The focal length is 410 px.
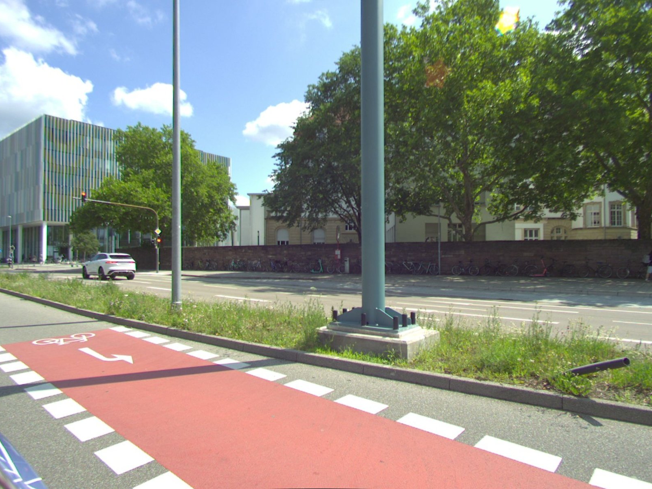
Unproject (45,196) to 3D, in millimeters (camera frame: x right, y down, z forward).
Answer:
(-53794, -8993, 77320)

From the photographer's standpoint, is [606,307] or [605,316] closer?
[605,316]

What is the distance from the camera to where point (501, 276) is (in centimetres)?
2568

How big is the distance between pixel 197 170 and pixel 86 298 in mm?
32746

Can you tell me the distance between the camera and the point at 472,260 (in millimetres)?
26556

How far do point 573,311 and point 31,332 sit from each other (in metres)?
13.6

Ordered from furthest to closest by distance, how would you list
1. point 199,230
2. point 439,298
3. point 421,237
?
point 199,230 → point 421,237 → point 439,298

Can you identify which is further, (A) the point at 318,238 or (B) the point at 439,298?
(A) the point at 318,238

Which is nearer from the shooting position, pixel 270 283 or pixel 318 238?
pixel 270 283

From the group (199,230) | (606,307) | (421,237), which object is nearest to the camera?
(606,307)

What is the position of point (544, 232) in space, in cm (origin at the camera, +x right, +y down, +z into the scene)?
(2740, -142, 5121)

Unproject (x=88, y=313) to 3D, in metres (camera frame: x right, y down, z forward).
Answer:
(-5.40, 1.51, 9.18)

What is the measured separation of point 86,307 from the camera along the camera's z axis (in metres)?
9.41

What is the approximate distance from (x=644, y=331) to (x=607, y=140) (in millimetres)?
13156

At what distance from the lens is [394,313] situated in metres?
10.6

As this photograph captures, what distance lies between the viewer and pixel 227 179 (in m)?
46.6

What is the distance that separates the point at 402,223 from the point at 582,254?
12.7 meters

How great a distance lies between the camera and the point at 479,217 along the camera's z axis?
3671 cm

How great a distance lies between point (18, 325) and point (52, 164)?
8593cm

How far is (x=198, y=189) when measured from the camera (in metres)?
42.6

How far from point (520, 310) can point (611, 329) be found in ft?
11.9

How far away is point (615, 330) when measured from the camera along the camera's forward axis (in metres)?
8.22

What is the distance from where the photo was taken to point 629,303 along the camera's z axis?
14.2 meters
